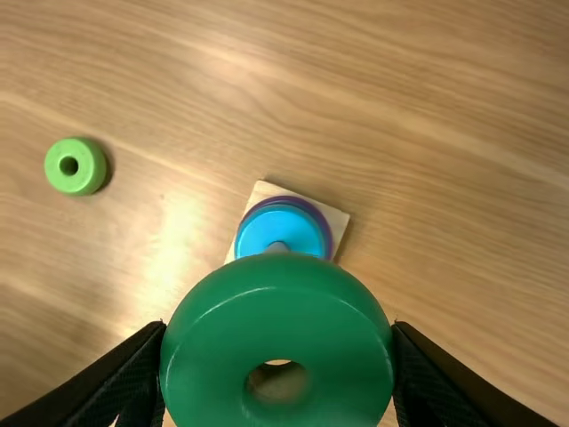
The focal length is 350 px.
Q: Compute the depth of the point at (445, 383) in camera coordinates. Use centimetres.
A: 6 centimetres
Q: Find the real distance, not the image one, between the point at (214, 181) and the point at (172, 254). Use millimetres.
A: 79 millimetres
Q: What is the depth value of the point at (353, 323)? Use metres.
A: 0.08 metres
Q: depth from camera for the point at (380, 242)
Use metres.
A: 0.30 metres
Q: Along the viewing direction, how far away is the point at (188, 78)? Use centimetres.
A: 31 centimetres
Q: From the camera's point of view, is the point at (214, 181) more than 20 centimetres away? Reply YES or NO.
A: YES
